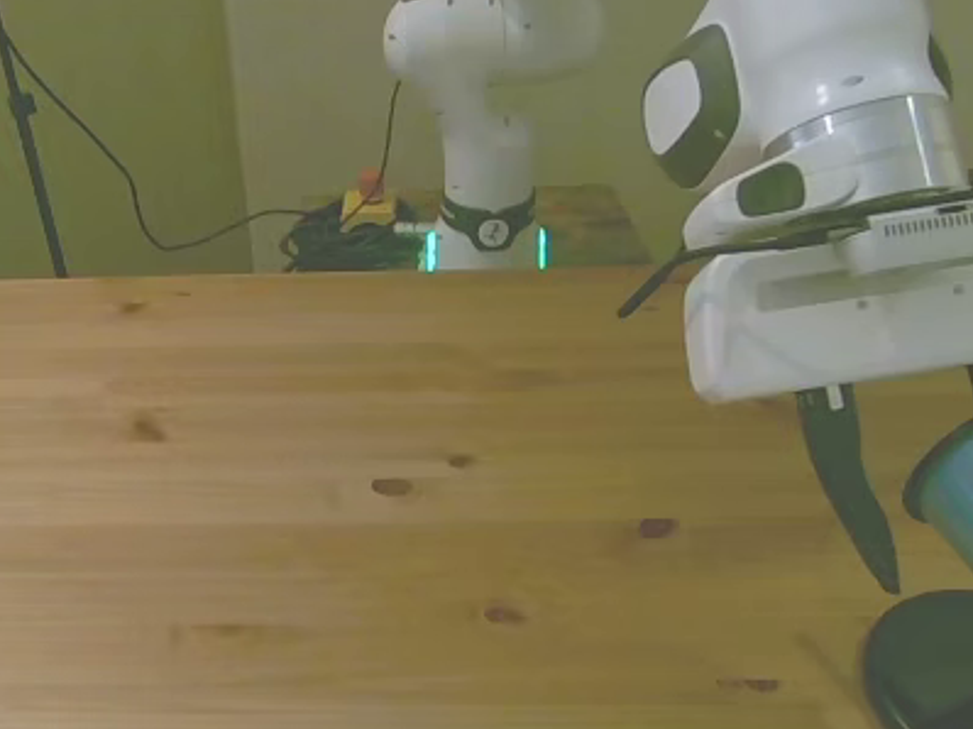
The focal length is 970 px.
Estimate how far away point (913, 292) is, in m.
0.460
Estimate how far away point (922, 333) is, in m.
0.456
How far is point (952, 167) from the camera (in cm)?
44.8
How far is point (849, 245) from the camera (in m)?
0.464
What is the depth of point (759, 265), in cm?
46.7
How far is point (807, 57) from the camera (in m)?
0.471
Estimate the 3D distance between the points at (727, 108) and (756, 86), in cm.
2.1
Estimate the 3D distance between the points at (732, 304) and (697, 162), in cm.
12.7
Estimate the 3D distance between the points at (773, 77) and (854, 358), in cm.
14.6
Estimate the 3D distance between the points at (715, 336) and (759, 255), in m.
0.044
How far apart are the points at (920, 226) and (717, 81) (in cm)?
13.0
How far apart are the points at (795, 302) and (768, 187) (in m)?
0.056
